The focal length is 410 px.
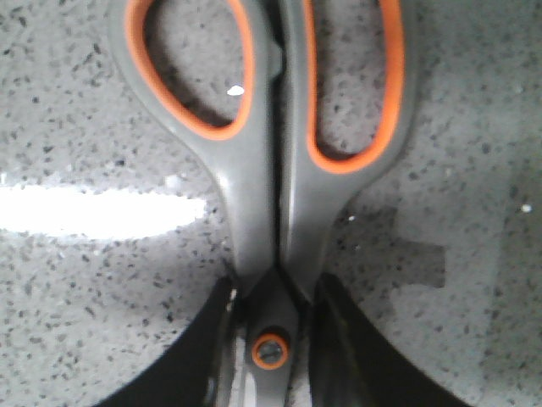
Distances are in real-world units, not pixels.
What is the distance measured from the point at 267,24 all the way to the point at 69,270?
0.09 metres

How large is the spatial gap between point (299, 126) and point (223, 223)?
0.123 ft

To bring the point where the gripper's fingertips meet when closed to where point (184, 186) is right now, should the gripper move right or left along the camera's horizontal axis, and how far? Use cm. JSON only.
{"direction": "left", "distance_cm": 2.7}

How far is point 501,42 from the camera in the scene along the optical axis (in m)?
0.11

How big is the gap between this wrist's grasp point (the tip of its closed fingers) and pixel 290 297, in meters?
0.005

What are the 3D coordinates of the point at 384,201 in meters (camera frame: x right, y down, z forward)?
(0.033, 0.002, 0.122)

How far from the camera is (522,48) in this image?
11.5 centimetres

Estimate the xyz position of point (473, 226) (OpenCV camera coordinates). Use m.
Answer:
(0.059, 0.009, 0.123)

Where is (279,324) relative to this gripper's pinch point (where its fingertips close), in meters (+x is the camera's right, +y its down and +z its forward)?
(0.001, 0.005, 0.001)

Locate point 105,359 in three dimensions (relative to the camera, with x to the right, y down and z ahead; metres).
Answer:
(-0.053, 0.052, 0.132)

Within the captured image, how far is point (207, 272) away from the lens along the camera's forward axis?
127 mm

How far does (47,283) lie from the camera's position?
0.419ft

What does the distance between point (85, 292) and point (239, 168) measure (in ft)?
0.21

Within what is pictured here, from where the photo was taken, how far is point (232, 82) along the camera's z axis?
0.12 metres

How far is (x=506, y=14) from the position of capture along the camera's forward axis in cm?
11.3

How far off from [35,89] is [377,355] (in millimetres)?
113

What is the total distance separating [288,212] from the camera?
0.11 metres

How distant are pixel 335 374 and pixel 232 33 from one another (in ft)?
0.29

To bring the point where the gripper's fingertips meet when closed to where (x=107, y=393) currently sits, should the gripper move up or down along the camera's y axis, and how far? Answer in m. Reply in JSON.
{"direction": "down", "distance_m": 0.032}

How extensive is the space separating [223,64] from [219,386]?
8.1 cm

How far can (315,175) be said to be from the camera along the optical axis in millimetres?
111

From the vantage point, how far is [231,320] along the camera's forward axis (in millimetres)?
95
